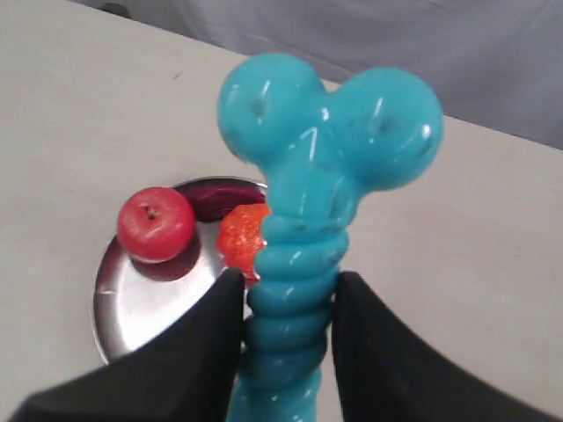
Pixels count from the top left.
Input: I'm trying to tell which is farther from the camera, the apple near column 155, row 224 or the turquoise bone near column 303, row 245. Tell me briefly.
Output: The apple is the more distant one.
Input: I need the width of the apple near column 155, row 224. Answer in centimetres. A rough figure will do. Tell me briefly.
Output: Around 8 centimetres across.
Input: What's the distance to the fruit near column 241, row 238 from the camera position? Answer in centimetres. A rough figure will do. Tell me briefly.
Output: 46 centimetres or so.
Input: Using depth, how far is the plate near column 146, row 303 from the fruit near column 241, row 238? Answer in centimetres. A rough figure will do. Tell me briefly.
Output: Looks like 13 centimetres.
